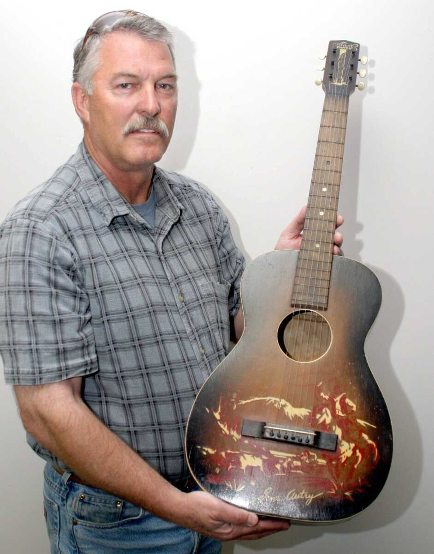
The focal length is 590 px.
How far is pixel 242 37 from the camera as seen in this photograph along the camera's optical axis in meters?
1.68

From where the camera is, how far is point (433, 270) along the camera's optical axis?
169 cm

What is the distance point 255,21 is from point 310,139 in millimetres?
364

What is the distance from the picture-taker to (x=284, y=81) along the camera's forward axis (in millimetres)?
1690

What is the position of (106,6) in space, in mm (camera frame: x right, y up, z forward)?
(-312, 764, 1667)

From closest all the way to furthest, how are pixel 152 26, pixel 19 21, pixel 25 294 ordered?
pixel 25 294 → pixel 152 26 → pixel 19 21

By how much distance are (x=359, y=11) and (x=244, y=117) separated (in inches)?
16.5

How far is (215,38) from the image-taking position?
169cm

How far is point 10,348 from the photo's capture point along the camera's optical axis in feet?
3.53

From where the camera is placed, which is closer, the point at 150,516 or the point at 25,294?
the point at 25,294

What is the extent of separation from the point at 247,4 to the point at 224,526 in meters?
1.35

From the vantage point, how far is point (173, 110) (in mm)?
1330

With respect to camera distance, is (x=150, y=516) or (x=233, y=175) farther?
(x=233, y=175)

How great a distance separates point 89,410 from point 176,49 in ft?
3.57

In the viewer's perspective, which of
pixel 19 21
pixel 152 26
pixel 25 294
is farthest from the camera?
pixel 19 21

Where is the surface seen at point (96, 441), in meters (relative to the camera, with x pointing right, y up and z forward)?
(-0.23, -0.31, 1.12)

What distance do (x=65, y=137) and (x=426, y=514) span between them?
157 centimetres

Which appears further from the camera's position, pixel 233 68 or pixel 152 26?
pixel 233 68

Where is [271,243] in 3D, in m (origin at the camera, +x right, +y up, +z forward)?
(0.17, 0.10, 1.81)

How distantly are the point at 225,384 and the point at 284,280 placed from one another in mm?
249

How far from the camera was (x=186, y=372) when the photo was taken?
49.8 inches

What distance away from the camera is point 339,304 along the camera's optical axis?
1213 millimetres

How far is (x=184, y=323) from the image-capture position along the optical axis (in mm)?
1286
